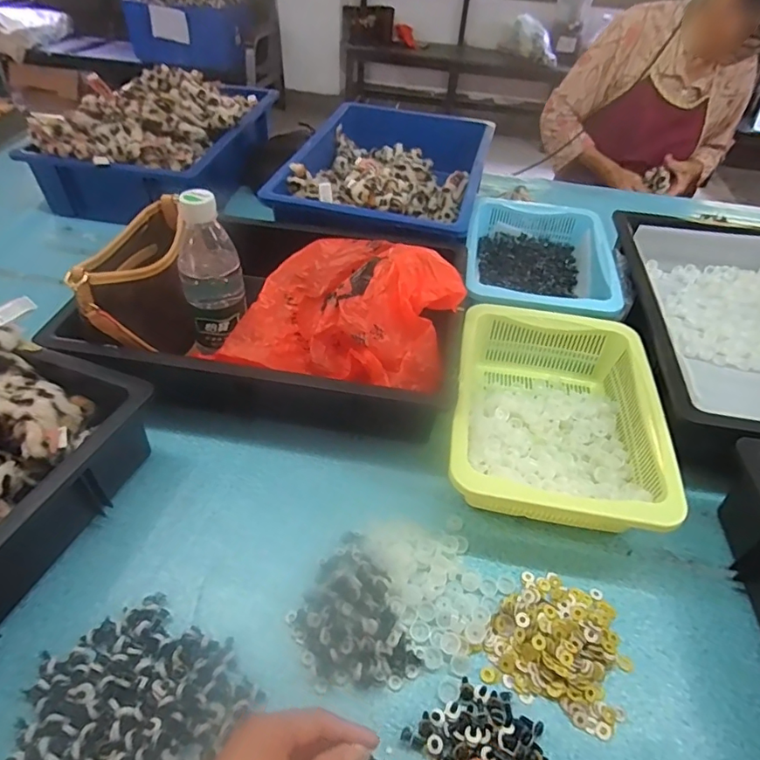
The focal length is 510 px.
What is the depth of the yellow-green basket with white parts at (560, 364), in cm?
56.4
